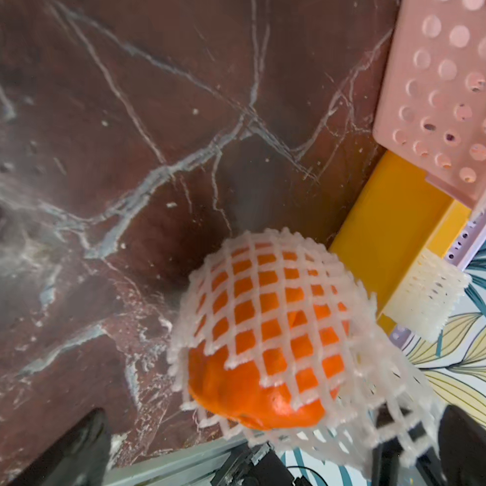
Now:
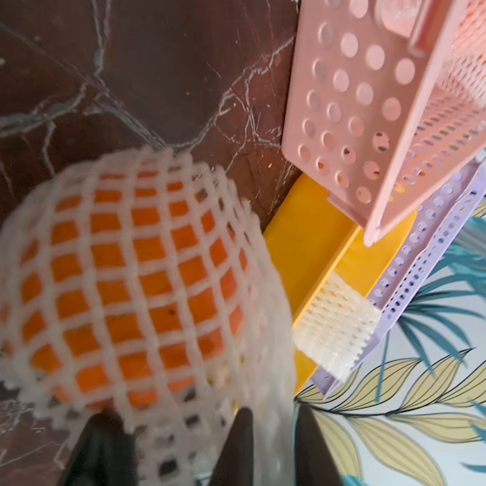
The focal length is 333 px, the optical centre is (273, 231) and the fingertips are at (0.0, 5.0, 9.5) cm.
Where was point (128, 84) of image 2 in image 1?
[270, 107]
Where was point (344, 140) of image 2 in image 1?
[448, 125]
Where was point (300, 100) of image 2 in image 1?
[397, 88]
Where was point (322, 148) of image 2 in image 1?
[422, 132]
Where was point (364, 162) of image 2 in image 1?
[470, 144]
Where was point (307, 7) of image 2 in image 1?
[410, 0]
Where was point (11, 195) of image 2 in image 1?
[190, 214]
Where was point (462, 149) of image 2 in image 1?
out of view
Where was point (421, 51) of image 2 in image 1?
out of view
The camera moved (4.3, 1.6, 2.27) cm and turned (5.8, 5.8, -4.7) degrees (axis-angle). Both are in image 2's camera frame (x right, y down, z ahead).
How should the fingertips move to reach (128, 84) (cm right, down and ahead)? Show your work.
In image 1: (270, 107)
Lens distortion: small
With the camera's turn undone = (270, 107) rotated by (-5.8, -5.8, 4.7) degrees = (245, 142)
Disparity in x = 245 - 128 = 117 px
Pixels from centre = 245 - 273 = -28 px
Depth = (focal length * move right - pixels from centre * move ahead) / disparity = (333 * 4.3 - (-28) * 2.27) / 117 = (1431.9 - (-63.56)) / 117 = 1495.46 / 117 = 12.8 cm
Right of the camera: about -5.5 cm
Down from the camera: about -5.3 cm
Offset = (right, down, depth) - fingertips = (-5.5, -5.3, 12.8) - (0.0, 5.0, 9.5) = (-5.5, -10.3, 3.3) cm
Between the fingers? no
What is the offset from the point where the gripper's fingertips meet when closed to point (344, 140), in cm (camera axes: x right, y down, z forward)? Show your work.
In image 1: (448, 125)
Lens distortion: small
With the camera's turn undone = (448, 125) rotated by (-5.8, -5.8, 4.7) degrees = (410, 177)
Disparity in x = 410 - 344 = 66 px
Pixels from centre = 410 - 273 = 137 px
Depth = (focal length * move right - pixels from centre * move ahead) / disparity = (333 * 4.3 - 137 * 2.27) / 66 = (1431.9 - 310.99) / 66 = 1120.91 / 66 = 17.0 cm
Right of the camera: about 3.6 cm
Down from the camera: about -4.4 cm
Offset = (right, down, depth) - fingertips = (3.6, -4.4, 17.0) - (0.0, 5.0, 9.5) = (3.6, -9.4, 7.5) cm
Between the fingers? no
